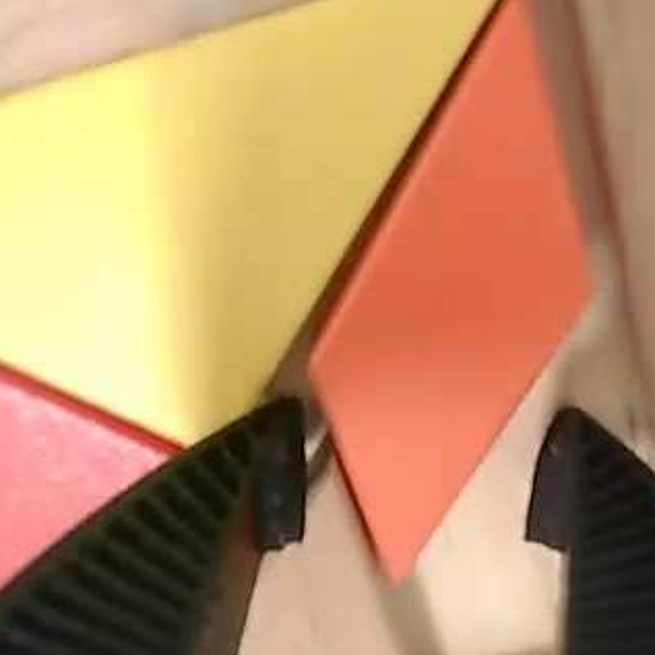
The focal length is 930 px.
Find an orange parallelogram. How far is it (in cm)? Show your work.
Pixel: (457, 341)
Opposite edges: (373, 237), (561, 345)
Size in the image = √((561 - 373)² + (345 - 237)²) = 217 px
Actual size ≈ 2.7 cm
Depth = focal length × actual size / size in the image = 930 × 2.7 / 217 = 11.6 cm
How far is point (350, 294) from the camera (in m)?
0.11
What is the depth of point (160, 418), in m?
0.12
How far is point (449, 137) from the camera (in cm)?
10.3
